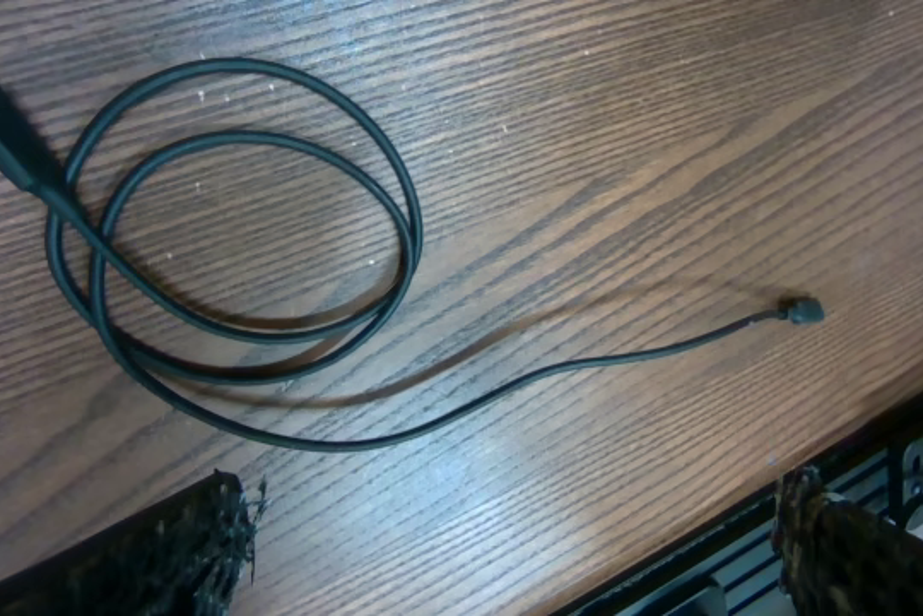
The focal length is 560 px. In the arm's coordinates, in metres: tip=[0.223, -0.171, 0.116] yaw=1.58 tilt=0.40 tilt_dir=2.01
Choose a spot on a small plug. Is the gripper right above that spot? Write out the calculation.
Small plug: pixel (802, 308)
Spot straight below the gripper: (399, 308)
Offset right in the picture ≈ 0.200 m
Offset up in the picture ≈ -0.018 m
Picture right, in the arm's axes = (cos(yaw), sin(yaw)) = (cos(1.58), sin(1.58)) = (-0.009, 1.000)
Picture up, in the arm's axes = (-sin(yaw), cos(yaw)) = (-1.000, -0.009)
Move = offset right × picture right + offset up × picture up = 0.200 × (-0.009, 1.000) + (-0.018) × (-1.000, -0.009) = (0.016, 0.200) m
Goal = tip + move = (0.223, -0.171) + (0.016, 0.200) = (0.239, 0.029) m
Length of the move = √(0.016² + 0.200²) = 0.201 m
Lined up (within 0.02 m)? 0.201 ≥ 0.02, so no
